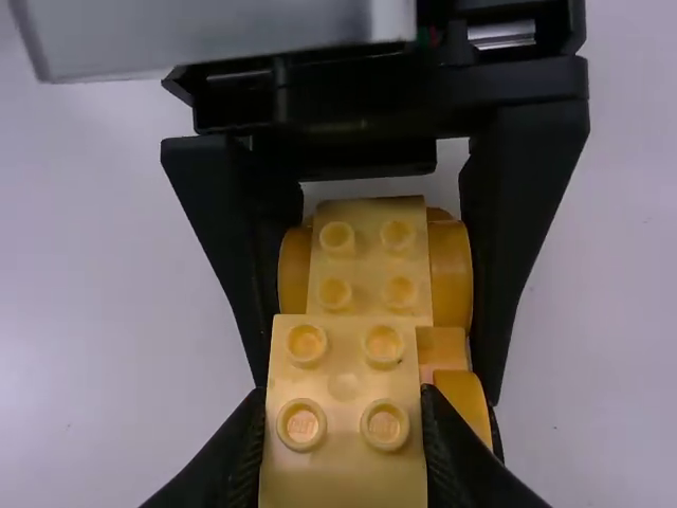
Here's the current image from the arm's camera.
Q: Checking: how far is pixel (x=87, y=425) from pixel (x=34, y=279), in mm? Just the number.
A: 68
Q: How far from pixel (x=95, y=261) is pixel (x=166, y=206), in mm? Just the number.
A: 36
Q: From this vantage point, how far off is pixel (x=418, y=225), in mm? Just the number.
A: 112
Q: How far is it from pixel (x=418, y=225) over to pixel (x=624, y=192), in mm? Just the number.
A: 115
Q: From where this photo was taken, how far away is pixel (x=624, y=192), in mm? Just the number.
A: 170
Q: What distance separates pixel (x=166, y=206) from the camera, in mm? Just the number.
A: 181
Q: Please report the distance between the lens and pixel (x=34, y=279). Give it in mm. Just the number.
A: 166
